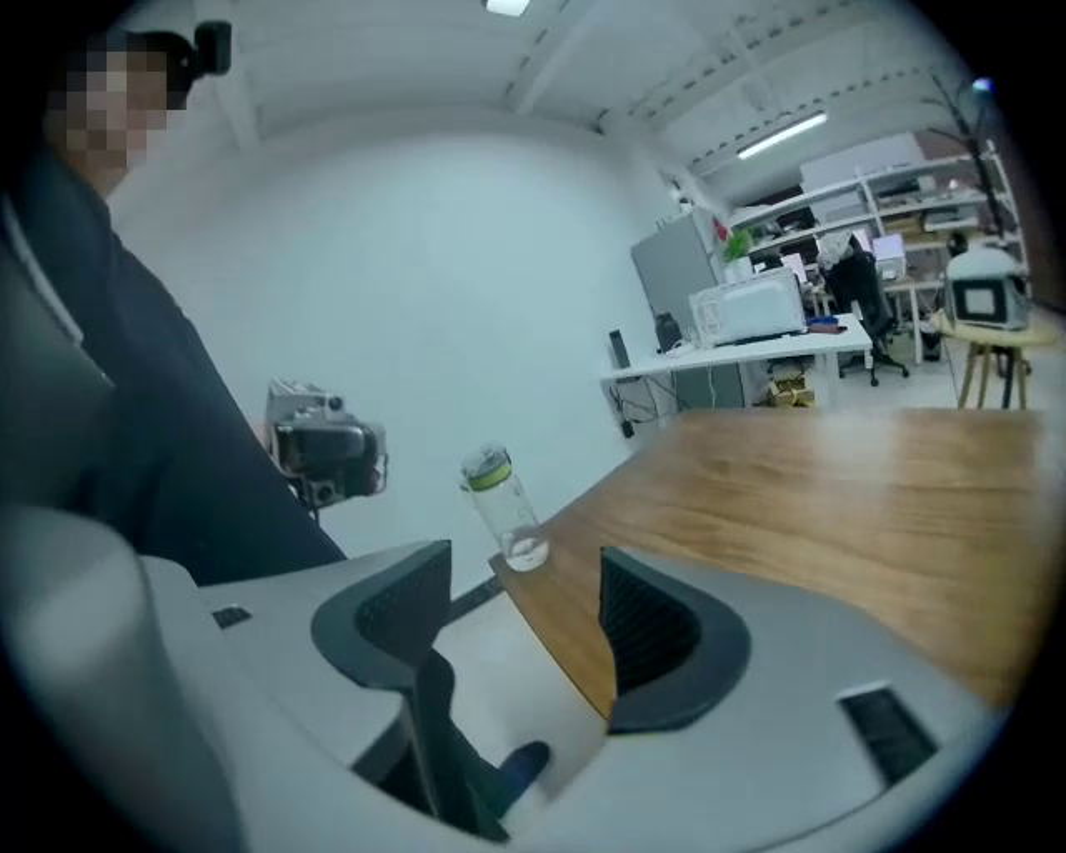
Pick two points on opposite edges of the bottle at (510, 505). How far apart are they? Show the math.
Physical size ≈ 6.4 cm
Edges: (481, 518), (527, 498)
Size in pixels = √((527 − 481)² + (518 − 498)²) = 50 px
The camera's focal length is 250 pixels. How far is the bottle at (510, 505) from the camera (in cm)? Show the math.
Depth = focal length × physical size / size in pixels = 250 × 6.4 / 50 = 32.0 cm
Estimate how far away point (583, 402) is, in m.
1.356
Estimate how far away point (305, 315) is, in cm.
76.1
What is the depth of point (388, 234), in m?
0.876
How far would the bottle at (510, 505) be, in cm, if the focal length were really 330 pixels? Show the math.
Depth = focal length × physical size / size in pixels = 330 × 6.4 / 50 = 42.2 cm
